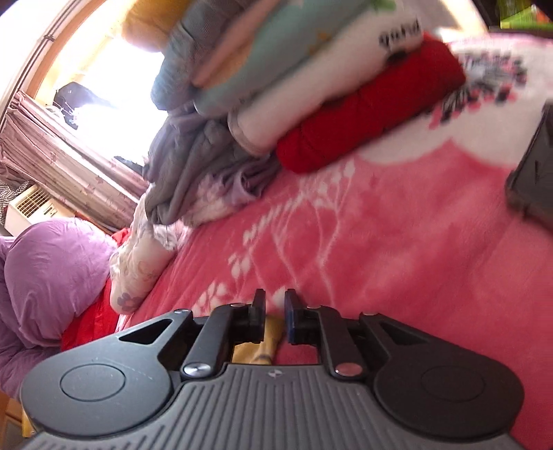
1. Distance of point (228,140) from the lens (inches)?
9.5 in
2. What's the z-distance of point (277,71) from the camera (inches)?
6.2 in
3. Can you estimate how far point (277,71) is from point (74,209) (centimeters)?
229.1 cm
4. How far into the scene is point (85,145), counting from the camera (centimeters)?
157.8 cm
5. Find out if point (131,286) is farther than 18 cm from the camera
Yes
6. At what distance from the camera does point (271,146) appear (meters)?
0.217 m
